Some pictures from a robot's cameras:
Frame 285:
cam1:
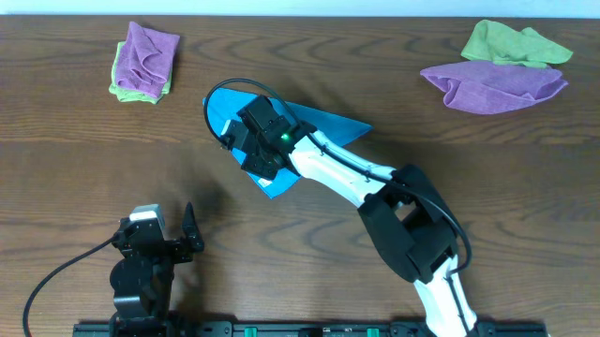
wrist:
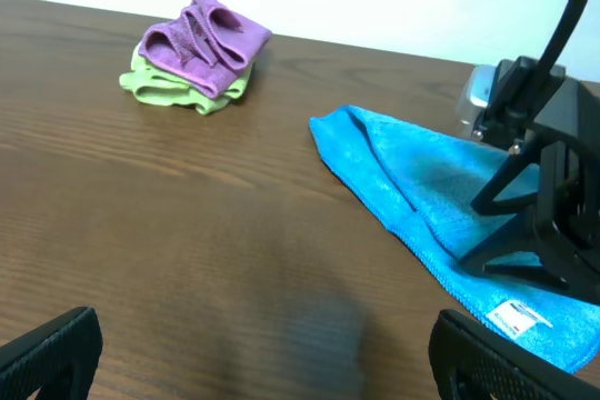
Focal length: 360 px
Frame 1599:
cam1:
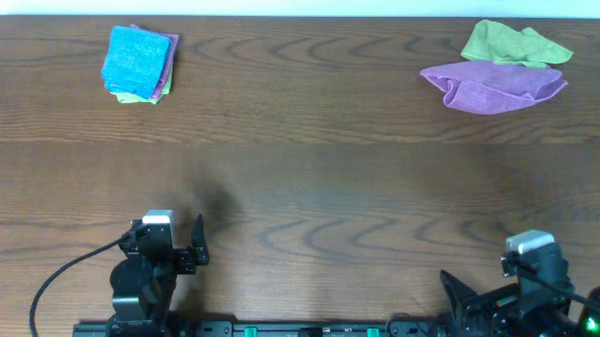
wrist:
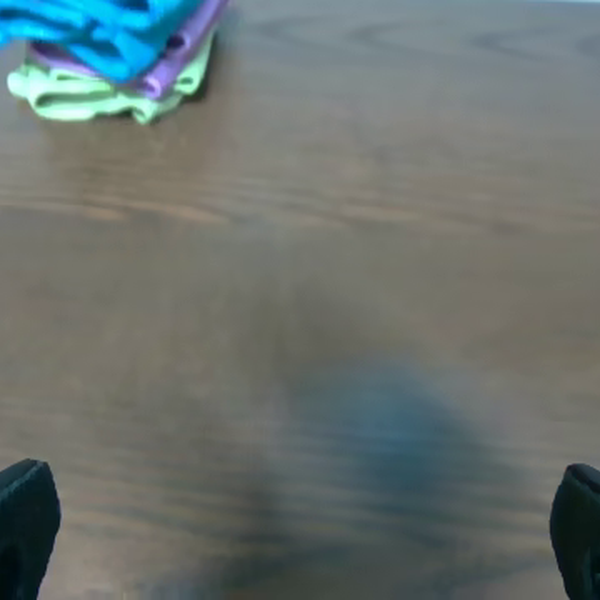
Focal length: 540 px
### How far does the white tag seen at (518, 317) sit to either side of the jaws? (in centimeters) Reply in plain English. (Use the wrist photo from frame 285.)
Seen from the wrist camera, the white tag seen at (518, 317) is offset from the fingertips by 17.8cm to the right.

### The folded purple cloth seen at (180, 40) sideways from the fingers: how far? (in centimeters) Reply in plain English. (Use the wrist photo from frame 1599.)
Measured left/right from the fingertips, the folded purple cloth seen at (180, 40) sits 8.2cm to the left.

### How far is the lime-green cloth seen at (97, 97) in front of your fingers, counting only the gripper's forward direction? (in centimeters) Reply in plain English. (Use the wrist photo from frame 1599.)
The forward distance from the fingertips along the gripper's pointing direction to the lime-green cloth seen at (97, 97) is 32.4cm.

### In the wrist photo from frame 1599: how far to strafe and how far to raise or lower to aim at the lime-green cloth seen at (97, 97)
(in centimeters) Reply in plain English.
To line the gripper up with the lime-green cloth seen at (97, 97), it should move 14.0cm to the left and 3.5cm up.

